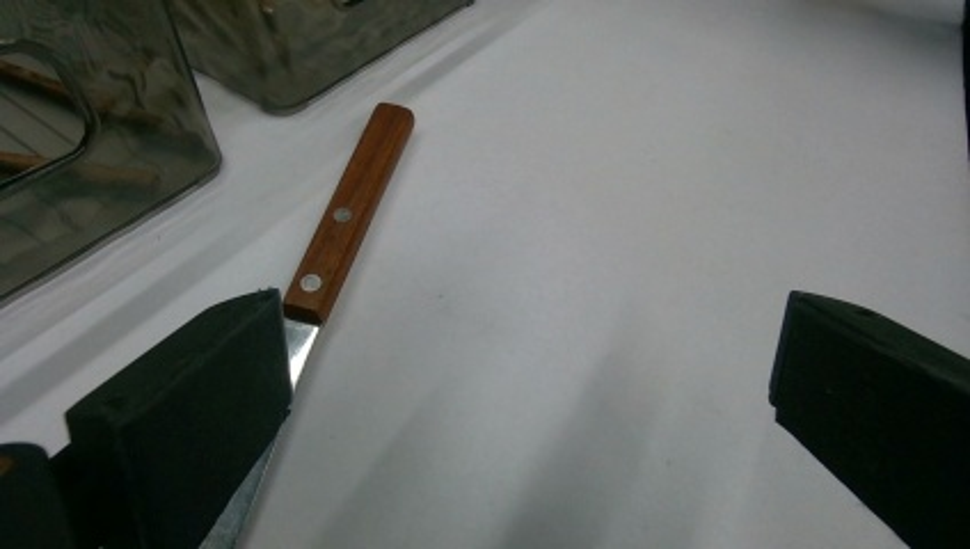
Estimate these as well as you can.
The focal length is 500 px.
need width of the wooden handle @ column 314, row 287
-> 0.5 inches
